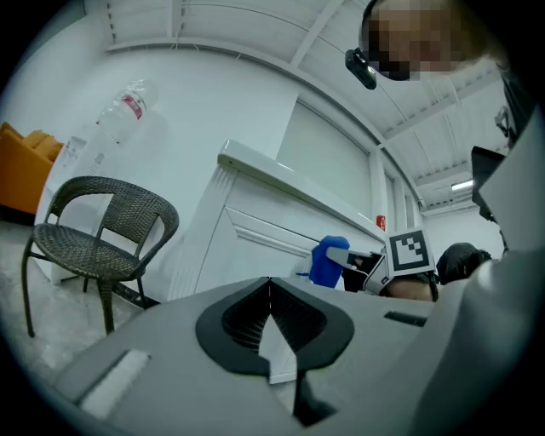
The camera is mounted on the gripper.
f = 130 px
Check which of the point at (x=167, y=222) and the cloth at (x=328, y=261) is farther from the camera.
point at (x=167, y=222)
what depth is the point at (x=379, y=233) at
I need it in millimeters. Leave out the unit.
467
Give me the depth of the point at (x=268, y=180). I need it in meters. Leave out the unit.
0.308
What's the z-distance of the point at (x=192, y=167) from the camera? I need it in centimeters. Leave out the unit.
71.4
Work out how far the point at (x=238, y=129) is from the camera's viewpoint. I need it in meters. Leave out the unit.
0.890
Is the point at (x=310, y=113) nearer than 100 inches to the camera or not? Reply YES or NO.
YES.
